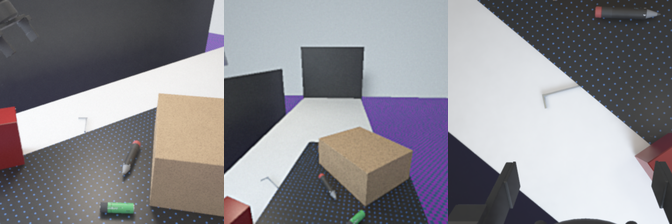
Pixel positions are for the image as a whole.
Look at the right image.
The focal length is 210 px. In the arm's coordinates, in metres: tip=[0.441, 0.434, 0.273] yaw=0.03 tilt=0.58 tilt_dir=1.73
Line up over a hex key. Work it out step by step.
Hex key: at (556, 92)
Where the gripper would land: (594, 153)
Offset right in the image: about -0.059 m
Offset up in the image: about 0.095 m
Image right, in the arm's axes = (cos(yaw), sin(yaw)) = (cos(0.03), sin(0.03)) = (1.000, 0.030)
Image up, in the arm's axes = (-sin(yaw), cos(yaw)) = (-0.030, 1.000)
Move = offset right * image right + offset up * image up = -0.059 * (1.000, 0.030) + 0.095 * (-0.030, 1.000) = (-0.062, 0.093) m
New position = tip + move = (0.441, 0.434) + (-0.062, 0.093) = (0.379, 0.527) m
Length of the move = sqrt((-0.062)^2 + 0.093^2) = 0.112 m
Lined up before moving (within 0.02 m)? 0.112 >= 0.02, so no
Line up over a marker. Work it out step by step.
Marker: at (624, 13)
Where the gripper would land: (594, 153)
Offset right in the image: about 0.050 m
Offset up in the image: about 0.217 m
Image right, in the arm's axes = (cos(yaw), sin(yaw)) = (cos(0.03), sin(0.03)) = (1.000, 0.030)
Image up, in the arm's axes = (-sin(yaw), cos(yaw)) = (-0.030, 1.000)
Move = offset right * image right + offset up * image up = 0.050 * (1.000, 0.030) + 0.217 * (-0.030, 1.000) = (0.043, 0.218) m
New position = tip + move = (0.441, 0.434) + (0.043, 0.218) = (0.484, 0.652) m
Length of the move = sqrt(0.043^2 + 0.218^2) = 0.222 m
Lined up before moving (within 0.02 m)? 0.222 >= 0.02, so no
